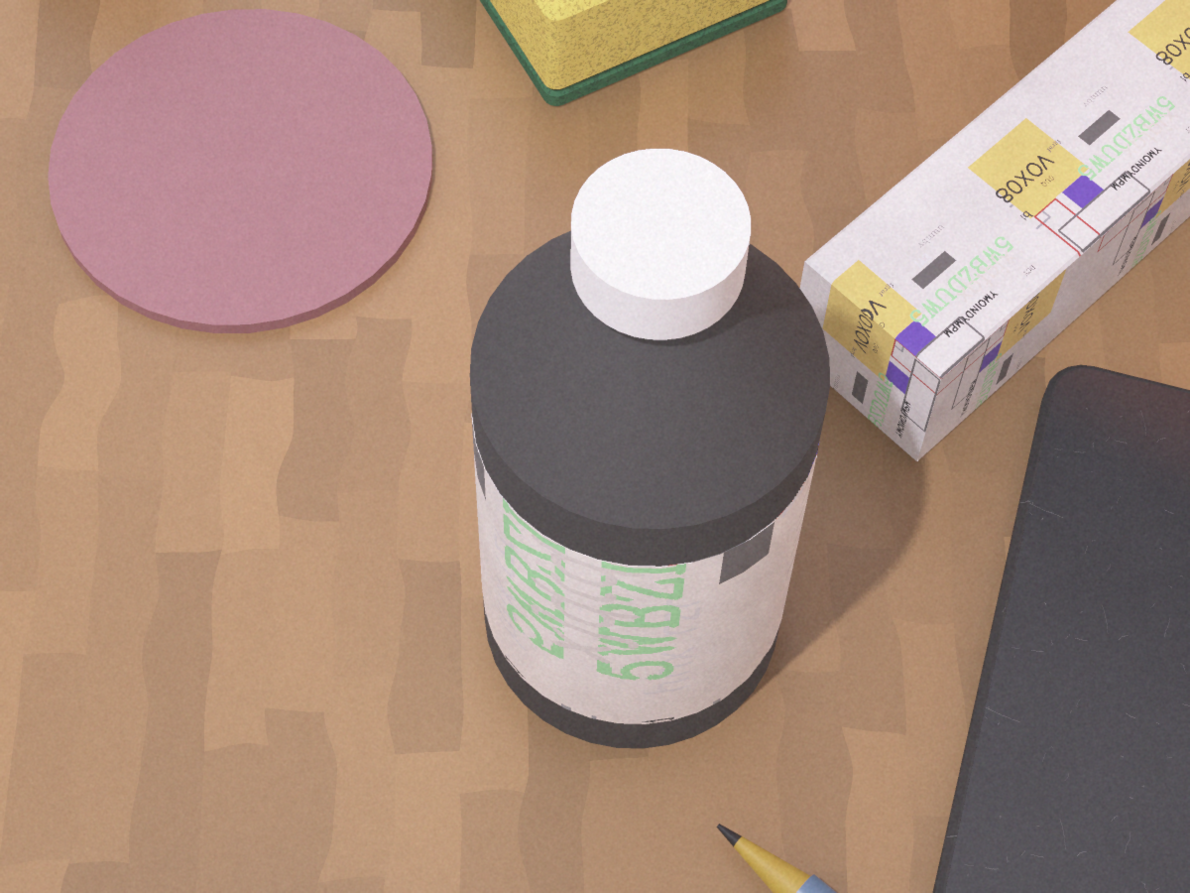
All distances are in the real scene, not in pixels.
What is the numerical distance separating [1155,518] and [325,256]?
20.6cm

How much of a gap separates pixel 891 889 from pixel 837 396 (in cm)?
12.1

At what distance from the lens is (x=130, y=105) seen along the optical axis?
589mm

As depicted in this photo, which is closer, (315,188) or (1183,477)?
(1183,477)

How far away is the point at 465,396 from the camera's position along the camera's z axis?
557 mm

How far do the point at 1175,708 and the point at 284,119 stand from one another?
0.848 feet

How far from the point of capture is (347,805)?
1.669 feet

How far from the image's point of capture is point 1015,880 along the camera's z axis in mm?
495

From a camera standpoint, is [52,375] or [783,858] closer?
[783,858]

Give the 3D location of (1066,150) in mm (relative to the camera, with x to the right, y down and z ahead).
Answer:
(109, -68, 543)

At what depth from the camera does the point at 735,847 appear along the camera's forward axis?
500 millimetres

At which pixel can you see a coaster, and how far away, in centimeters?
[241, 171], 58.1 centimeters

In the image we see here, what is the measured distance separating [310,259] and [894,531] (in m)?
0.15

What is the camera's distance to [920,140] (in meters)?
0.59

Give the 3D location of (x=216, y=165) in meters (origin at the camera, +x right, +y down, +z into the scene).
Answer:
(-0.094, -0.069, 0.581)

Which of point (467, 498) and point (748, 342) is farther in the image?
point (467, 498)

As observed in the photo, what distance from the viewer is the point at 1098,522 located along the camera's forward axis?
53.5 centimetres

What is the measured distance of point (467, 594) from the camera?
533 mm
